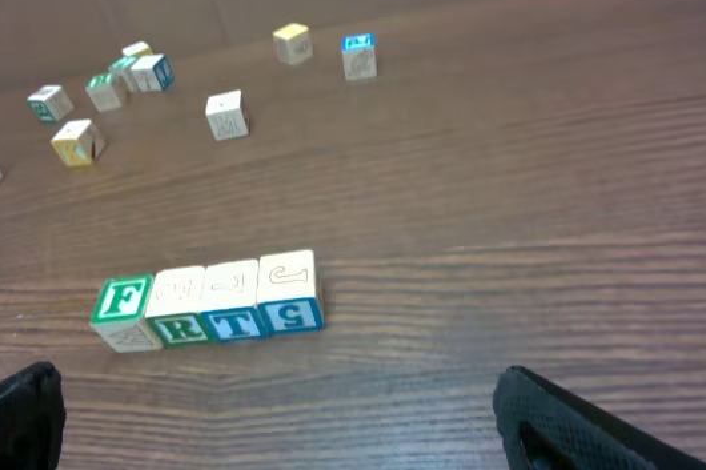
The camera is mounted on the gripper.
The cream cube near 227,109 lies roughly 30.4 cm from the fingertips.
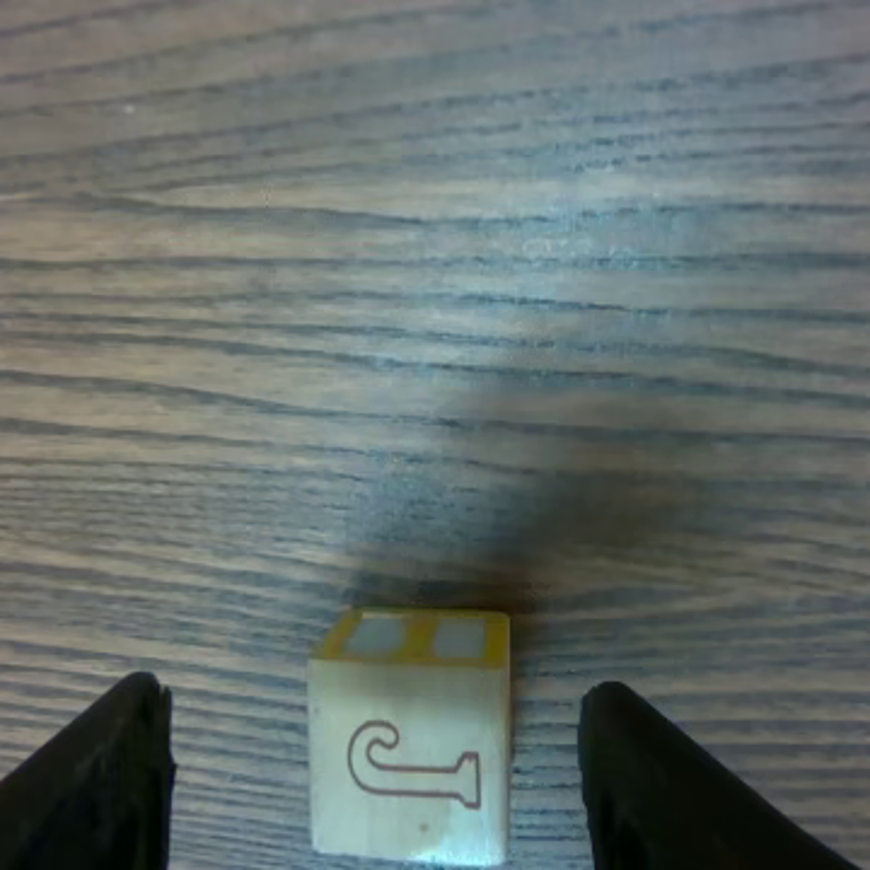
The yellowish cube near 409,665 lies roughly 1.9 cm from the fingertips.
